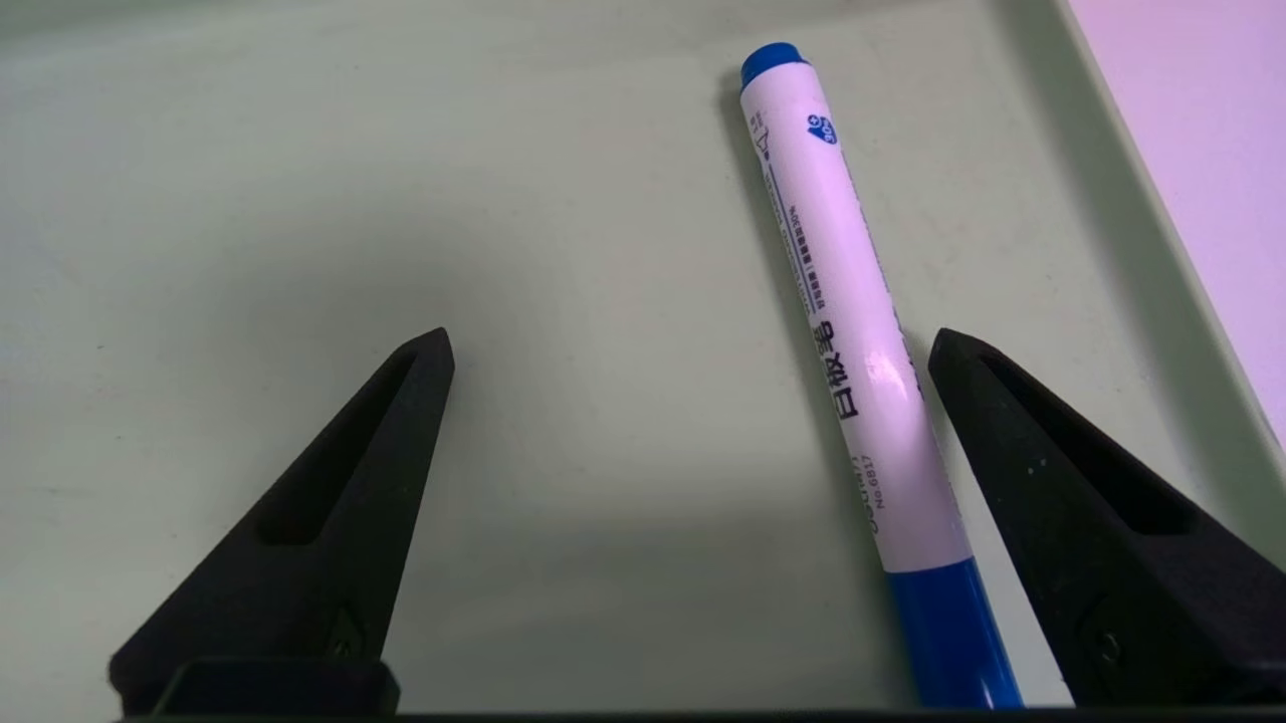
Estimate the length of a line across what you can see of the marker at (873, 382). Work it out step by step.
Actual size ~ 1.6 cm
Edges: (831, 396), (914, 369)
Size in the image = sqrt((914 - 831)**2 + (396 - 369)**2) = 87 px
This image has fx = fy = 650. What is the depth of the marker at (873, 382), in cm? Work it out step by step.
Depth = focal length * actual size / size in the image = 650 * 1.6 / 87 = 12.0 cm
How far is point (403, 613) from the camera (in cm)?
12.2
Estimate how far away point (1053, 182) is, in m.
0.143
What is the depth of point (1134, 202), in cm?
13.5
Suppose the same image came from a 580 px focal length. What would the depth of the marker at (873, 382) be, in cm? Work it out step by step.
Depth = focal length * actual size / size in the image = 580 * 1.6 / 87 = 10.7 cm
